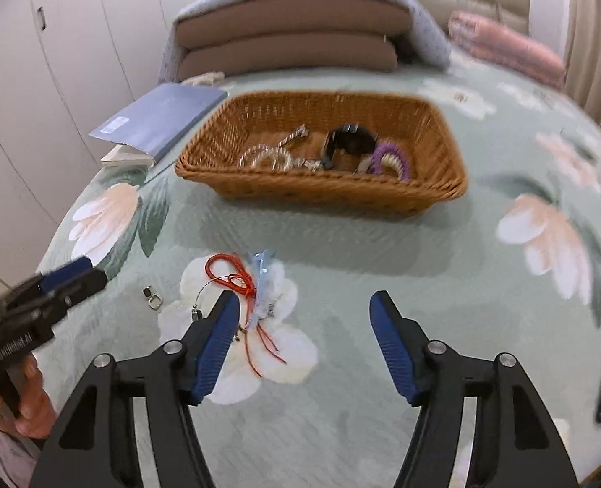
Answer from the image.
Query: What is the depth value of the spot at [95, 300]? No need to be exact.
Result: approximately 9in
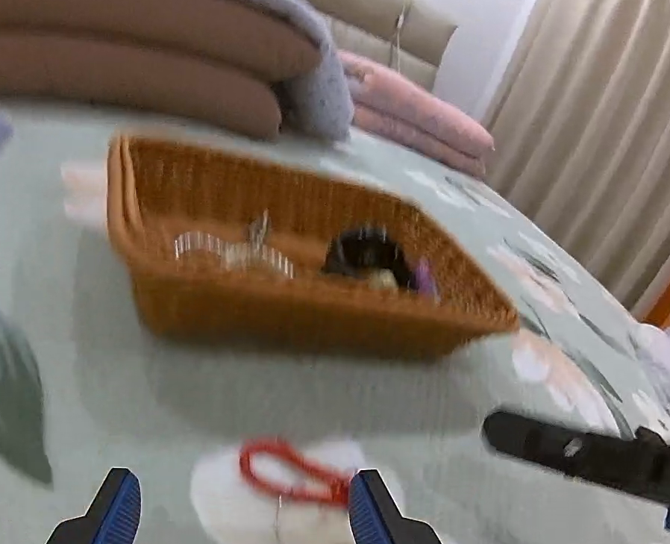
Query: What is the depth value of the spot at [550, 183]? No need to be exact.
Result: approximately 79in
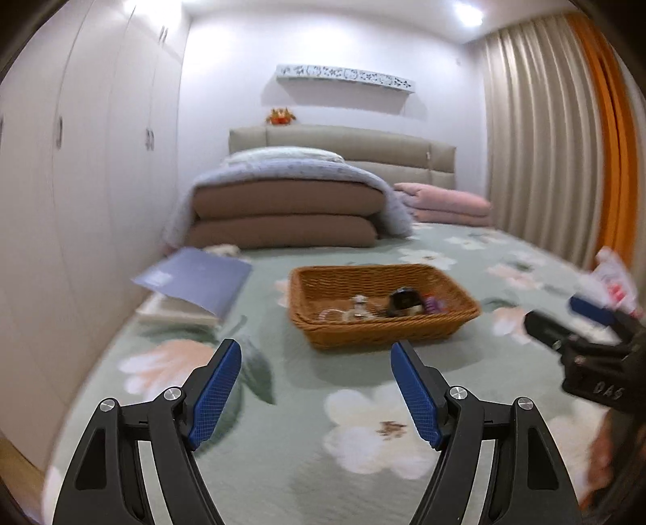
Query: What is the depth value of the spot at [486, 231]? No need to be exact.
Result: approximately 51in
